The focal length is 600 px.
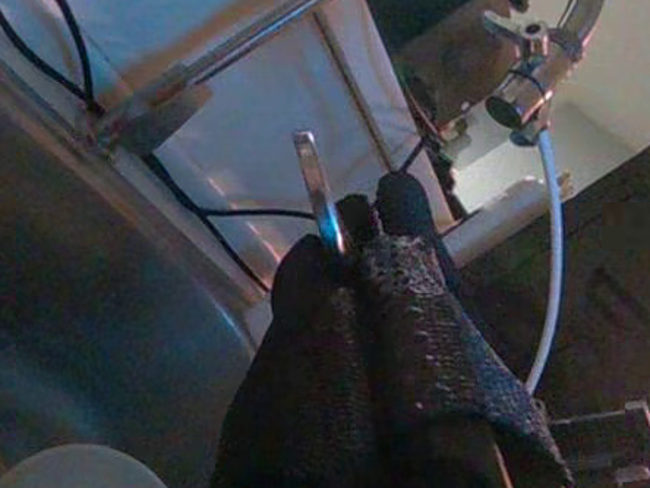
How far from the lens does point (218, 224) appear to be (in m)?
0.588

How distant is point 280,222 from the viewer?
25.21 inches

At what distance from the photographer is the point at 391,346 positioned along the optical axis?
0.064 meters

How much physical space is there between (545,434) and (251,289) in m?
0.529

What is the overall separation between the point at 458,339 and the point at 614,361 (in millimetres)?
499

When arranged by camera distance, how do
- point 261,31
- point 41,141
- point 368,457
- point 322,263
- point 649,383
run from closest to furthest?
point 368,457, point 322,263, point 41,141, point 261,31, point 649,383

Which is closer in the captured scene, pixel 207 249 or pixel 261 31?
pixel 261 31

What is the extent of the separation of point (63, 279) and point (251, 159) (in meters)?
0.211

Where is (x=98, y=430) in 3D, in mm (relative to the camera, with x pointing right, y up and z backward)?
(-184, -151, -478)

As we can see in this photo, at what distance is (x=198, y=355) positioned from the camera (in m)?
0.503

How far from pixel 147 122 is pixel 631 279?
42.3cm

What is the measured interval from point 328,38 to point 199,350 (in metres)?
0.283

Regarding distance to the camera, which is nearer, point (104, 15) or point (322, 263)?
point (322, 263)

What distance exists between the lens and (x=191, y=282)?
48.5cm

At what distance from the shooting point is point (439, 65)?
1.979 ft

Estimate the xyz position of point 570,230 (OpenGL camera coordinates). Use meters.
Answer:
(0.230, 0.012, -0.567)

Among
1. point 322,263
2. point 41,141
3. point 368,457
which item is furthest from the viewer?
point 41,141

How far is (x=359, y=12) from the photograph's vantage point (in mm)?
467

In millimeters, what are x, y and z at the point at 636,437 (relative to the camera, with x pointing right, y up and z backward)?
(108, -67, -211)

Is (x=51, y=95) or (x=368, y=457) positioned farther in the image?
(x=51, y=95)

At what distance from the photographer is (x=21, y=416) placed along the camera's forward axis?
43.4 centimetres

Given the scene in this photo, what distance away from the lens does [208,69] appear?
421 mm

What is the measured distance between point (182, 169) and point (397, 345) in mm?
493
